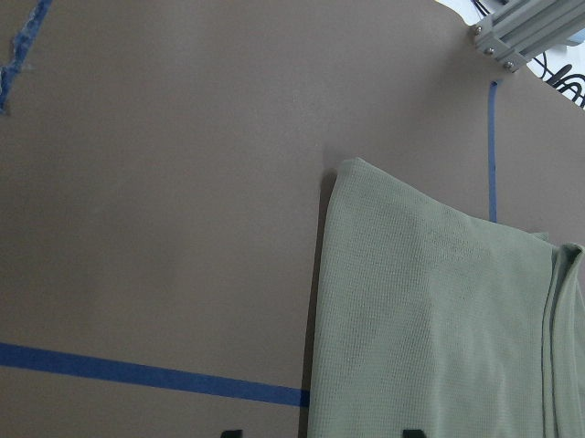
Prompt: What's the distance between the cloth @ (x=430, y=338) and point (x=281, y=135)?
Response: 0.190 m

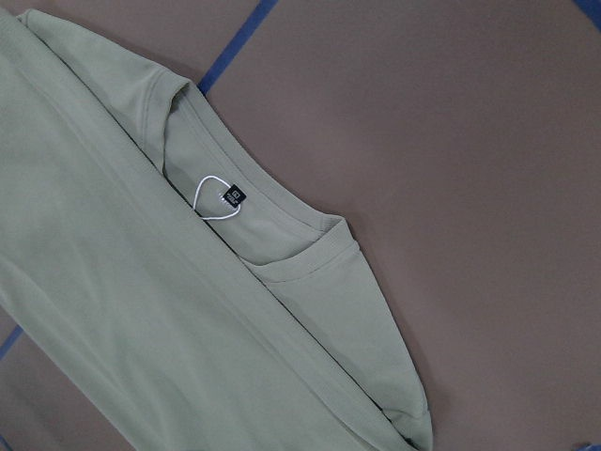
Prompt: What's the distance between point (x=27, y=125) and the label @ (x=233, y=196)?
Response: 0.227 m

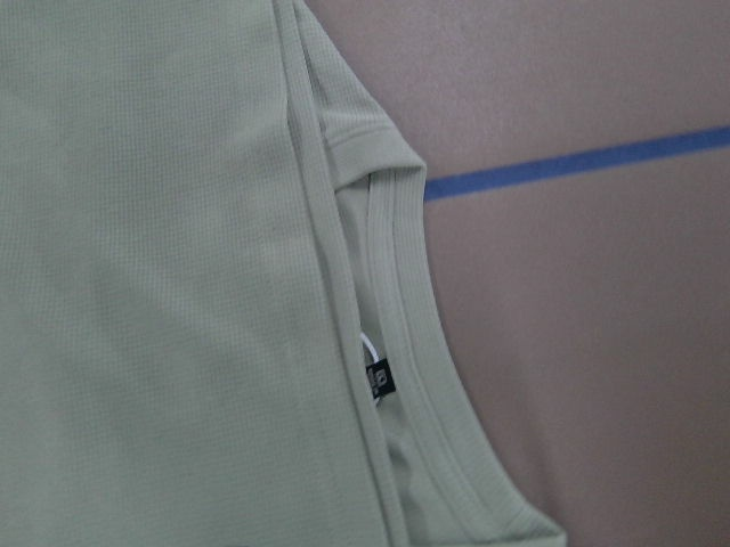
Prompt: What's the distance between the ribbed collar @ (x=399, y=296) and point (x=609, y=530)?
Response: 0.126 m

